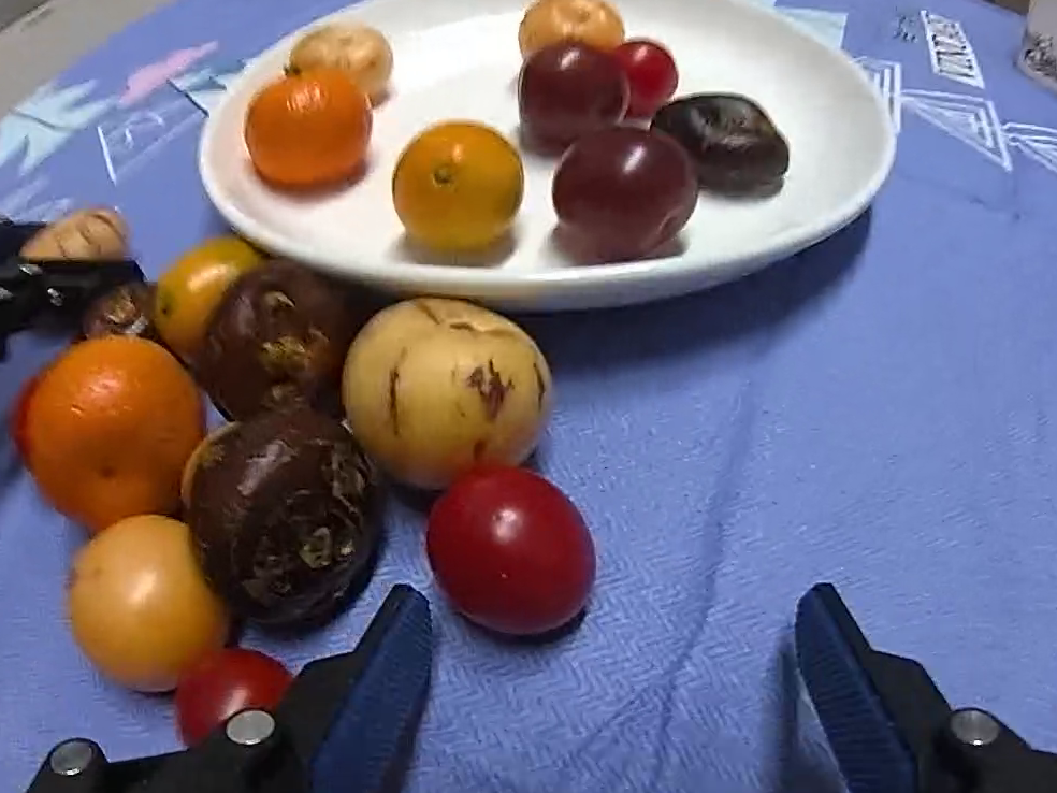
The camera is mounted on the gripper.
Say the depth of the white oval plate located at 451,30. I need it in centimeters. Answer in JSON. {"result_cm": 27.9}
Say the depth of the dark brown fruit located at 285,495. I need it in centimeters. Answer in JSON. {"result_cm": 11.0}
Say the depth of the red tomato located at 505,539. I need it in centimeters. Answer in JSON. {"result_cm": 11.3}
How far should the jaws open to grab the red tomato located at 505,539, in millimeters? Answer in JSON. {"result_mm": 31}
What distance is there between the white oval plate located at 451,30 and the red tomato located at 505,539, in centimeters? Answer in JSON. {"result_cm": 28.2}
